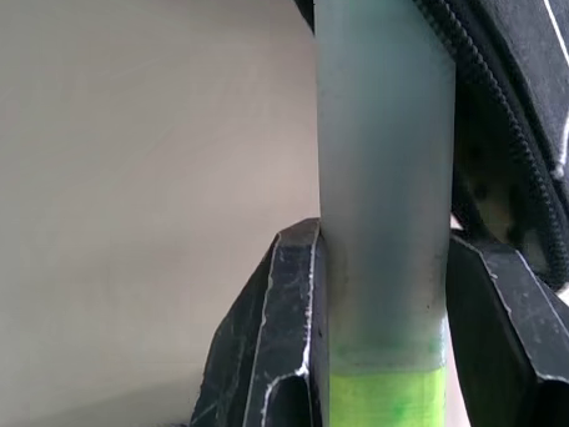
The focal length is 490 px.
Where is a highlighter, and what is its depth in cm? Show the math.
Location: (382, 196)
Edge pixels: (321, 218), (450, 215)
Apparent span = √((450 − 321)² + (218 − 215)²) = 129 px
Physical span ≈ 2.3 cm
Depth = focal length × physical span / apparent span = 490 × 2.3 / 129 = 8.7 cm
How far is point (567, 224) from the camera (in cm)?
10.2
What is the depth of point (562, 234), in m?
0.101
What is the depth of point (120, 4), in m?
0.121
